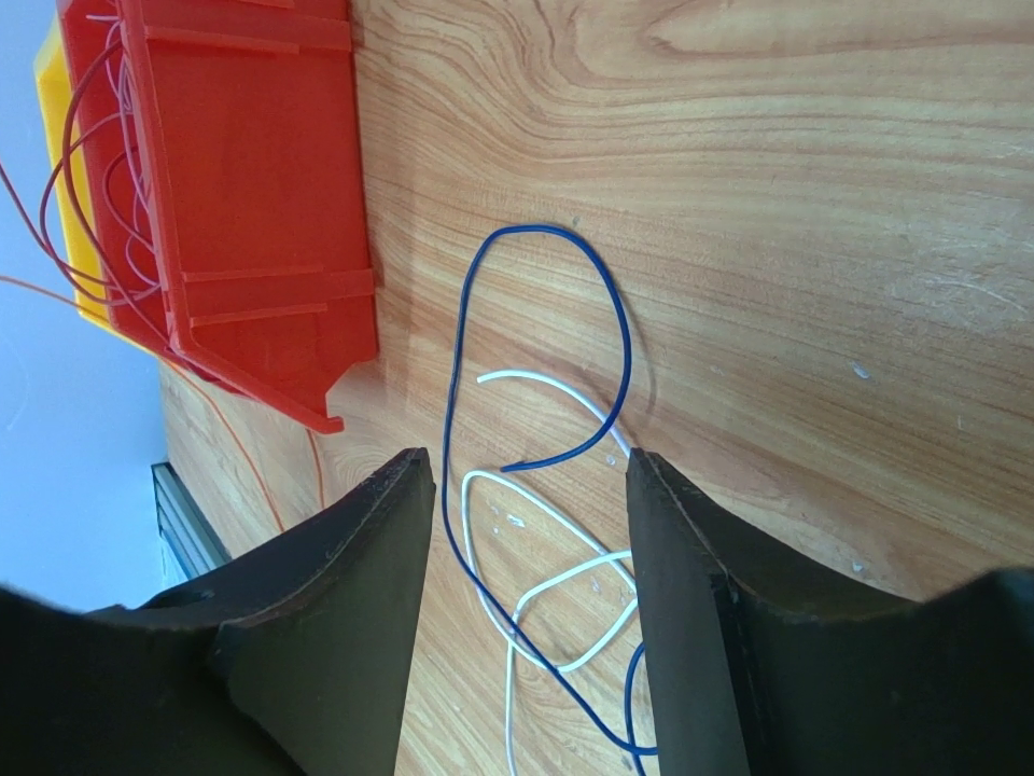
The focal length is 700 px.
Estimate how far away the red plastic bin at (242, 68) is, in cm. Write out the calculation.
Real size ≈ 7.7 cm
Opposite edges: (149, 222), (363, 205)
Apparent size = √((363 - 149)² + (222 - 205)²) = 215 px
Depth = focal length × real size / apparent size = 700 × 7.7 / 215 = 25.1 cm
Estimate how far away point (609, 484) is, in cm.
19.2
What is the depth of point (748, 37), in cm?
13.9
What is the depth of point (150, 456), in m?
0.72
